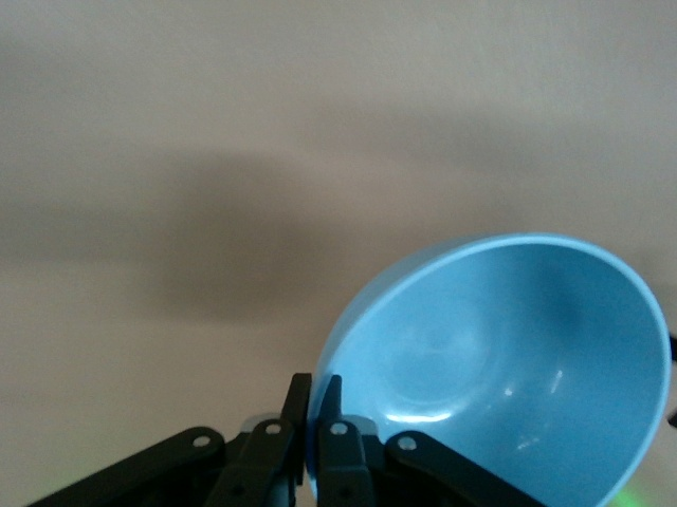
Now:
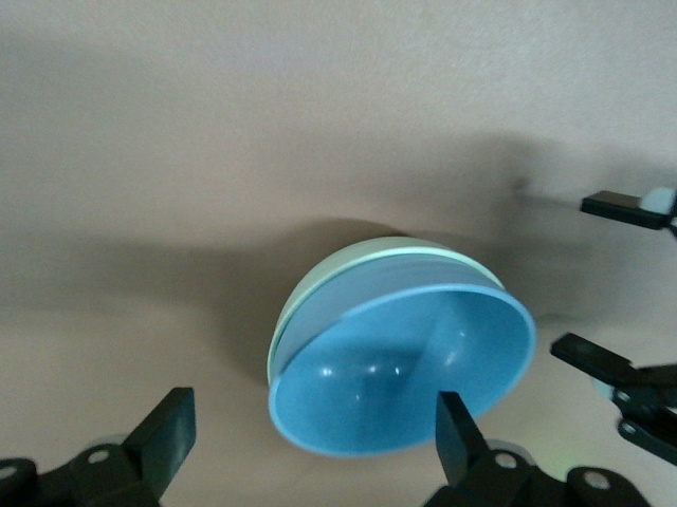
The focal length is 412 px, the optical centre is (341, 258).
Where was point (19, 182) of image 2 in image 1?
[261, 320]
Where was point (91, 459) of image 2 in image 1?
on the gripper
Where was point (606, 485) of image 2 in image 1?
on the gripper
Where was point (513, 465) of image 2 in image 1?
on the gripper
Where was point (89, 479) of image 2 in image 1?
on the gripper
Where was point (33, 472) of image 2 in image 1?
on the gripper
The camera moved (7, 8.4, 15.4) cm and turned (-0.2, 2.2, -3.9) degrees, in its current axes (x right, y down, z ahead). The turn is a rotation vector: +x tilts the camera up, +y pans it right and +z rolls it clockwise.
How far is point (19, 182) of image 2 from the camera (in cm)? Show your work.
Match in image 1: (261, 320)
Lens distortion: small
Corrected for the turn = (261, 320) rotated by (0.2, -2.2, 3.9) degrees = (240, 313)
Parallax in x = 240 - 19 = 221 px
Pixels from centre = 240 - 341 = -101 px
Depth = (focal length * move right - pixels from centre * move ahead) / parallax = (412 * 7 - (-101) * 15.4) / 221 = (2884 - (-1555.4)) / 221 = 4439.4 / 221 = 20.1 cm
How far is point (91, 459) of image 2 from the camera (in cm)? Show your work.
Match in image 1: it moves with the camera, so can't triangulate
Depth ~ 10.2 cm
